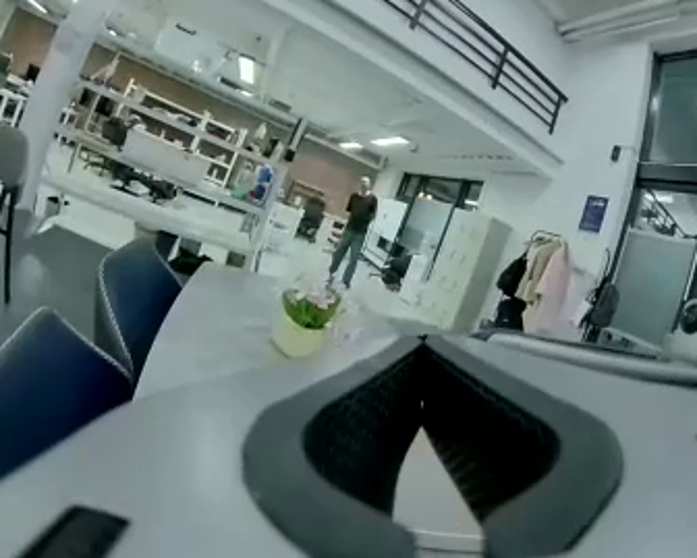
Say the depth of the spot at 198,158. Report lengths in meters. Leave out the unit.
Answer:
2.411
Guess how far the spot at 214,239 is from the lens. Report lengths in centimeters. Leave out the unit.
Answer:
283.0
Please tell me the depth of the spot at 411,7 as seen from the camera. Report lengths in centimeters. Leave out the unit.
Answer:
239.7
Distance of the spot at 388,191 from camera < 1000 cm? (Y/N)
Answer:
Y
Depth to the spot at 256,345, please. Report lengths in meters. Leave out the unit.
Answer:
0.751
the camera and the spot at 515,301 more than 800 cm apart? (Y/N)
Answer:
N
